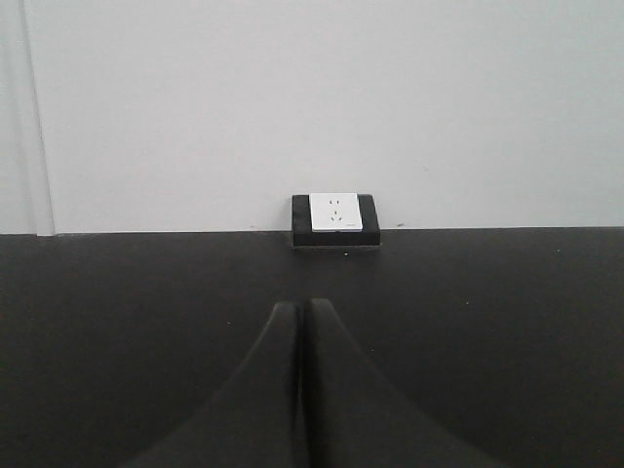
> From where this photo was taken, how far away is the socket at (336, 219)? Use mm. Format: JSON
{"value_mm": 814}
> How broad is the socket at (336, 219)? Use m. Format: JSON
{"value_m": 0.084}
